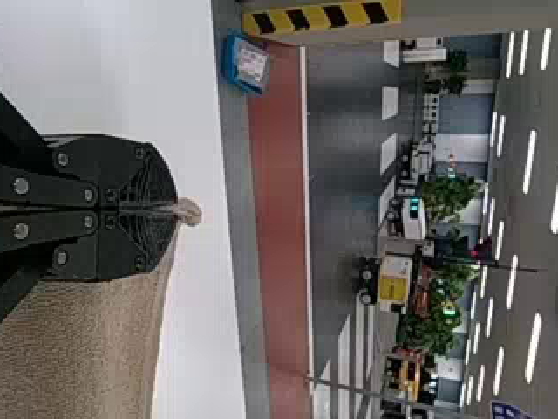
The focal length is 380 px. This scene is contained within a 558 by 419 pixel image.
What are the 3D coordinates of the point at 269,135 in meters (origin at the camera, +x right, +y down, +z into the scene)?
(-0.057, -0.475, 2.430)

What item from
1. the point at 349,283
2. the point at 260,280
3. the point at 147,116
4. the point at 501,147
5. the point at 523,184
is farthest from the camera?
the point at 501,147

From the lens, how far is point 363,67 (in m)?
4.750

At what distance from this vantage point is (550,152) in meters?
6.020

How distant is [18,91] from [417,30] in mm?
2165

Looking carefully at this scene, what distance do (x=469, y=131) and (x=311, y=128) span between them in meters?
12.289

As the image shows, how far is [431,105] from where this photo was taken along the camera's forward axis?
43.467ft

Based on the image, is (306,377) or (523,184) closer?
(306,377)

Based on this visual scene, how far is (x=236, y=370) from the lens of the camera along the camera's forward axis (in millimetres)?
485

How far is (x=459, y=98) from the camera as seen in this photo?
13.099 metres

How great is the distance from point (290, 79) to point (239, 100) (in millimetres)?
774

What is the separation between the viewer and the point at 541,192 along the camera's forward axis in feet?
20.667

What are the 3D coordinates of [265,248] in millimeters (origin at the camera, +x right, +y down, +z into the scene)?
(-82, 259, 2516)

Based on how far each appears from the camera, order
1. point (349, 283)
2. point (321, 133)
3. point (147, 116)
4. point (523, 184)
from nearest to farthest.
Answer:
point (147, 116) → point (321, 133) → point (349, 283) → point (523, 184)

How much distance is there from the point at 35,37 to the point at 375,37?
230.1cm

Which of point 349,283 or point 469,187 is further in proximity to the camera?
point 469,187

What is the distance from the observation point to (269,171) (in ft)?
8.119

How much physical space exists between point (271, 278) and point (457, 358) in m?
14.843

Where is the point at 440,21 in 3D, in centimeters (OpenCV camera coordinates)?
(78.4, -91.2, 177.1)

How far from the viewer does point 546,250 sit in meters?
5.736

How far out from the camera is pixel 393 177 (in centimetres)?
798.6

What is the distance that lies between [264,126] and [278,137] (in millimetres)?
215

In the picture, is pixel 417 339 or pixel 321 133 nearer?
pixel 321 133
